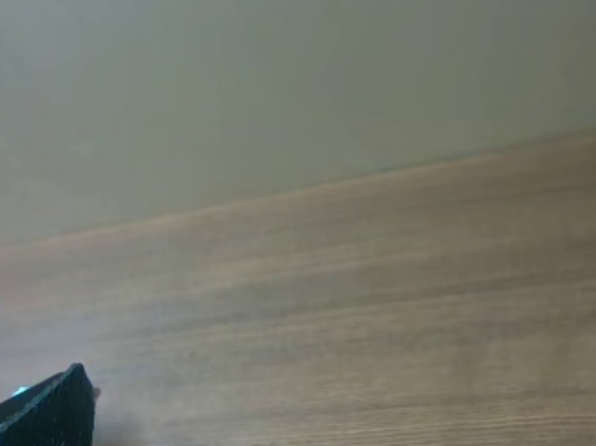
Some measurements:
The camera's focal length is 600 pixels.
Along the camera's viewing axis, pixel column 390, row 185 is 60.4 centimeters out.
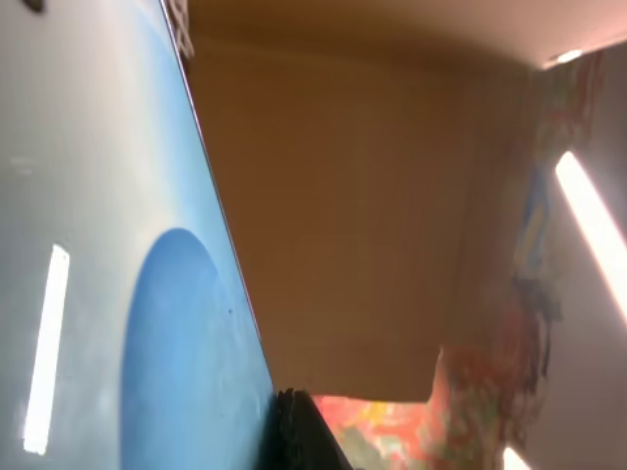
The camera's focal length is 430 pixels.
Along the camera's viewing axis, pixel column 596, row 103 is 208.6 centimeters out.
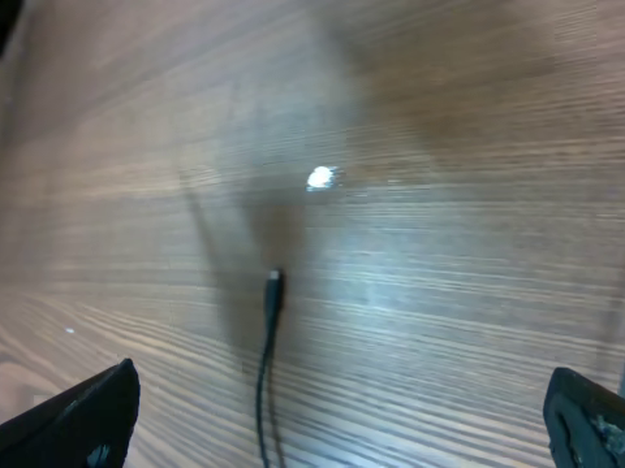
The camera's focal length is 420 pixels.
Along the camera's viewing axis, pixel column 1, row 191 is 71.0 centimeters out.
